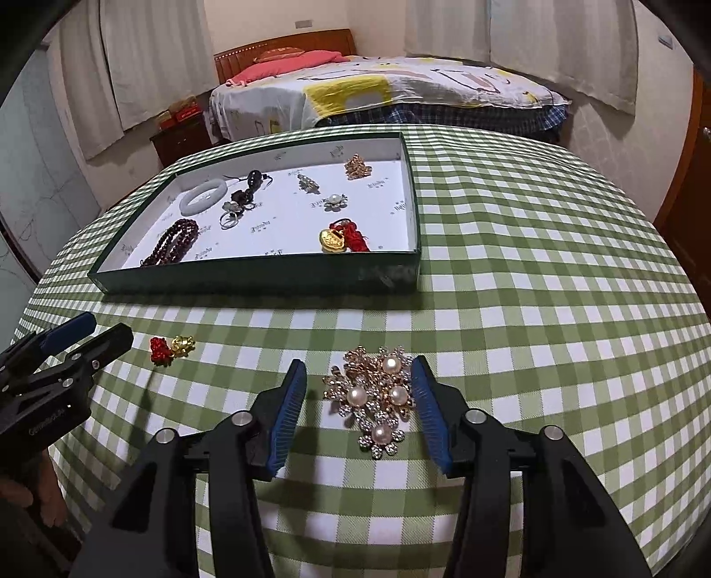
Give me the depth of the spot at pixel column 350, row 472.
109 mm
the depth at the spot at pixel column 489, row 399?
123 mm
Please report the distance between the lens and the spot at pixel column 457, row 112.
659 mm
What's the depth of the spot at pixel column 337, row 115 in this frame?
508 mm
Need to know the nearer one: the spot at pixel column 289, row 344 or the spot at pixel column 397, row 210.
the spot at pixel column 289, row 344
